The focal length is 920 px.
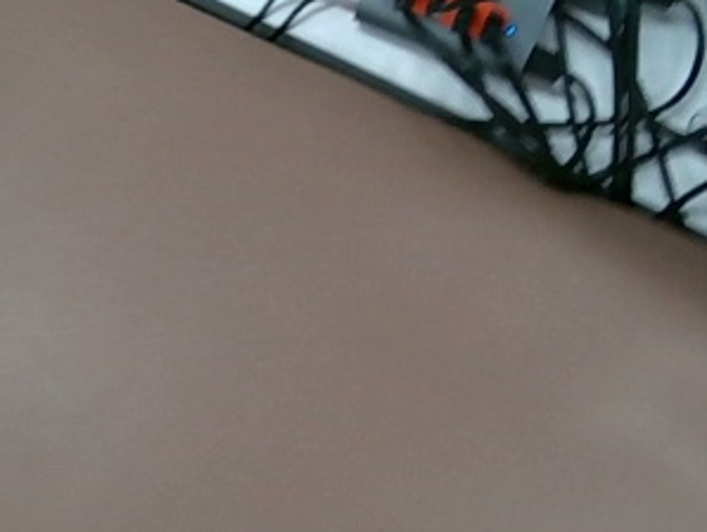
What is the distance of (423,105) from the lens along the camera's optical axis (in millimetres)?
490

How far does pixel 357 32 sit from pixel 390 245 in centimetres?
11.8

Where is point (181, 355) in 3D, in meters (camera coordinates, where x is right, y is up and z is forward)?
(-0.085, -0.044, 0.449)

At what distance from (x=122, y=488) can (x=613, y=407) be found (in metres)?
0.243

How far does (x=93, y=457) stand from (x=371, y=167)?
0.200 meters

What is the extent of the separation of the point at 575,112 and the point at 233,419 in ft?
0.777

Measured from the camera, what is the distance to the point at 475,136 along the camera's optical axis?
487mm

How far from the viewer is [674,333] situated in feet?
1.549

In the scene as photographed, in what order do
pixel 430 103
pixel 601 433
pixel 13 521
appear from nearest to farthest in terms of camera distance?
pixel 13 521, pixel 601 433, pixel 430 103

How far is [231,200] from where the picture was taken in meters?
0.468

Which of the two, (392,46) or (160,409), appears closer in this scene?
(160,409)

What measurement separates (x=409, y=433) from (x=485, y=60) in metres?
0.196

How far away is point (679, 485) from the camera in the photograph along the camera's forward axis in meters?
0.456

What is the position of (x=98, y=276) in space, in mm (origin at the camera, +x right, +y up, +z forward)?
(-128, -5, 454)

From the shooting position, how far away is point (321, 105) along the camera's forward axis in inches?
19.01

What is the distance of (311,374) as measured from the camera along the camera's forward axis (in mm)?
453

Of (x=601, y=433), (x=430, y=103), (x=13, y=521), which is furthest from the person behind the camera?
(x=430, y=103)

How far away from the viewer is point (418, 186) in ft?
1.568

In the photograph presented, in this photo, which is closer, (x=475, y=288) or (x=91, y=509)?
(x=91, y=509)

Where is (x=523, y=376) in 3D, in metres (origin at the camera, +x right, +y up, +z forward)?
(0.084, -0.055, 0.462)

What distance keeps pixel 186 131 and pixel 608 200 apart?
0.221m

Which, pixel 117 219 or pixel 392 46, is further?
pixel 392 46

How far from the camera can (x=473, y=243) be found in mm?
474
